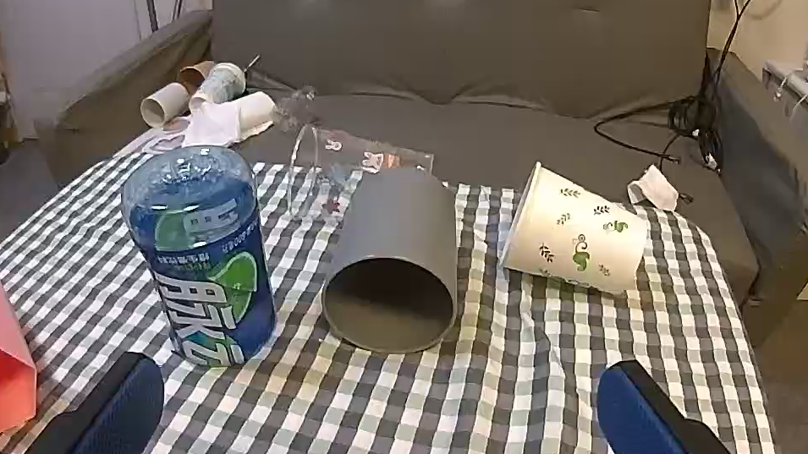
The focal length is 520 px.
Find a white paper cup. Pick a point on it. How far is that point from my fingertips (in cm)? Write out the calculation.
Where the fingertips would meet: pixel (388, 352), depth ≈ 12.9 cm
White paper cup: pixel (568, 233), depth ≈ 29.4 cm
Forward = object depth - fingertip depth = 29.4 - 12.9 = 16.5 cm
Right of the fingertips ≈ 10.8 cm
Down from the fingertips ≈ -2.1 cm
Distance = sqrt(forward^2 + right^2 + down^2) = sqrt(16.5^2 + 10.8^2 + (-2.1)^2) = 19.8 cm
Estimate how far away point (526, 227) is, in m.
0.296
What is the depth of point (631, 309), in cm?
30.8
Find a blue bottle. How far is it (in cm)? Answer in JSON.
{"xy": [188, 203], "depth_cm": 23.2}
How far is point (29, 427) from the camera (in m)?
0.228
